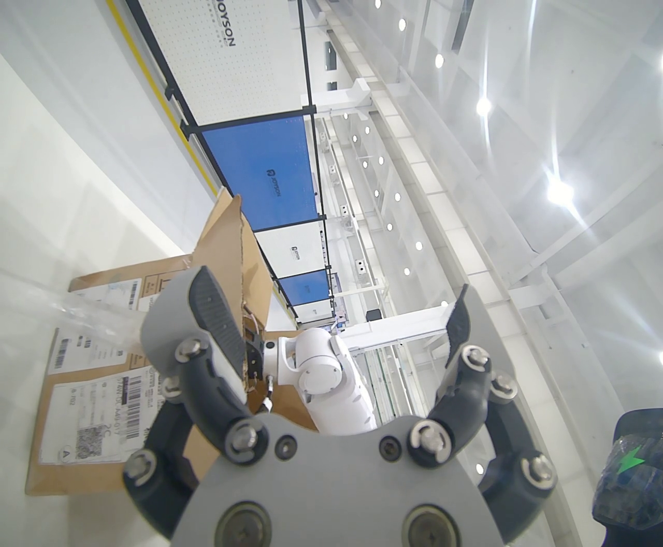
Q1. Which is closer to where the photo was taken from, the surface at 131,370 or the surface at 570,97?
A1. The surface at 131,370 is closer.

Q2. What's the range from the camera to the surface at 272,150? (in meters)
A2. Looks like 2.5 m.

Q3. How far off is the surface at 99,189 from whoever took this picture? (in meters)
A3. Estimated at 0.4 m.

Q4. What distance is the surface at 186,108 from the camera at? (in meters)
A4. The camera is 2.0 m from the surface at 186,108.

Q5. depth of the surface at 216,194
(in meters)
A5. I'd estimate 2.7 m.

